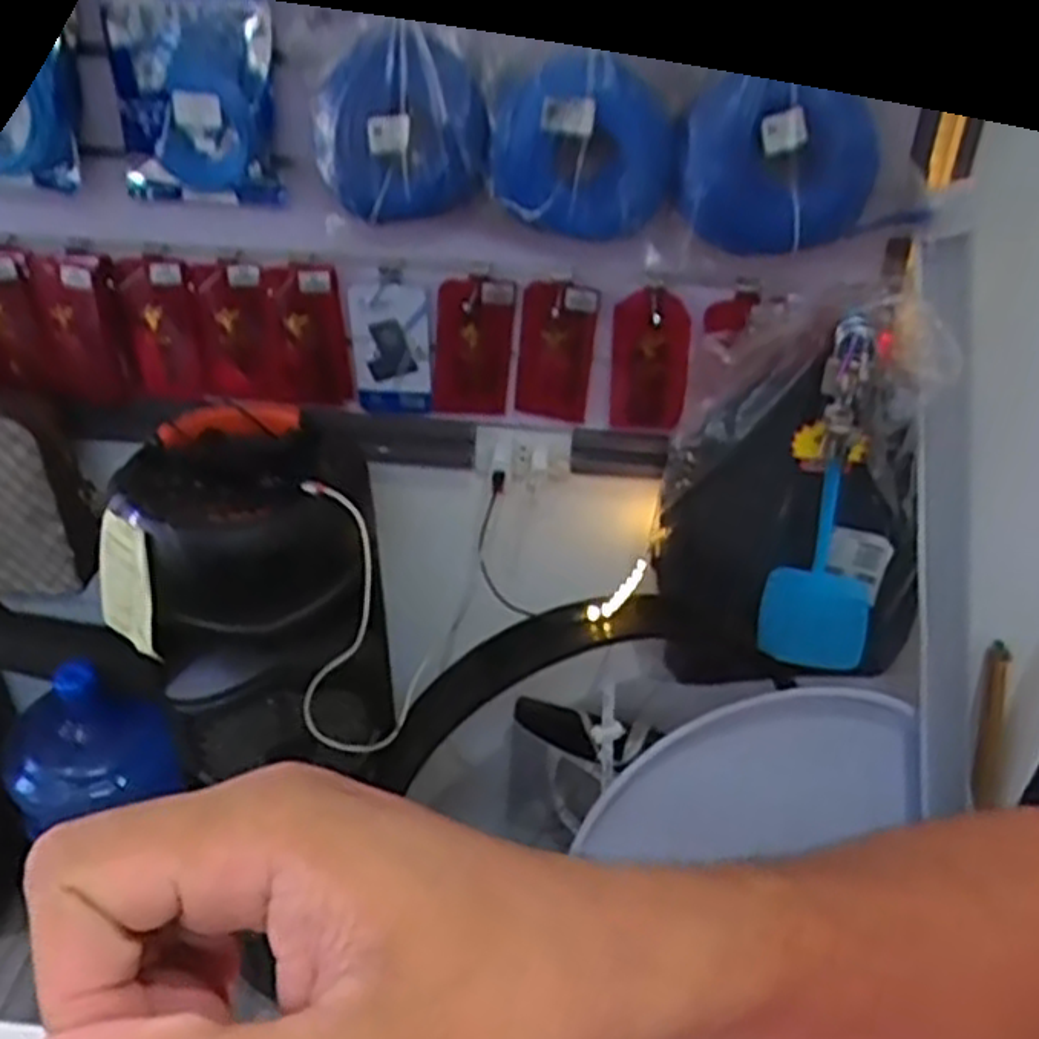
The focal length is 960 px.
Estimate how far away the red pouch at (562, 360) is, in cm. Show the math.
Endpoints: (564, 280), (545, 418)
True span ≈ 15.2 cm
Span in pixels = √((564 - 545)² + (418 - 280)²) = 139 px
Depth = focal length × true span / span in pixels = 960 × 15.2 / 139 = 105.0 cm
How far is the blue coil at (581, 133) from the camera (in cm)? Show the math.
Endpoints: (581, 49), (581, 239)
True span ≈ 17.0 cm
Span in pixels = 239 - 49 = 190 px
Depth = focal length × true span / span in pixels = 960 × 17.0 / 190 = 85.9 cm
